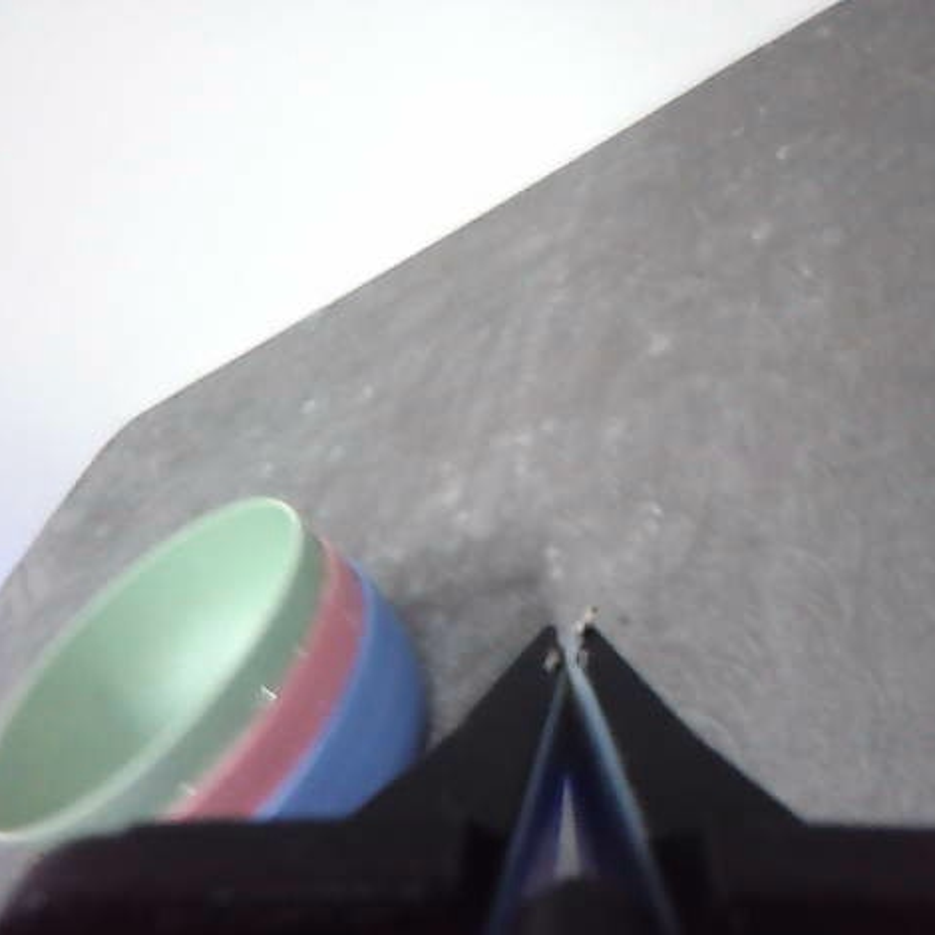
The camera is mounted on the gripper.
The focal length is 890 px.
To point right at the blue bowl seen at (369, 741), I need to shift 6.9 cm to the left and 12.6 cm down.
With the gripper as reference, the green bowl seen at (148, 685) sits to the left.
Viewed through the wrist-mounted camera, the green bowl seen at (148, 685) is displaced vertically from the gripper's boresight by 15.3 cm down.
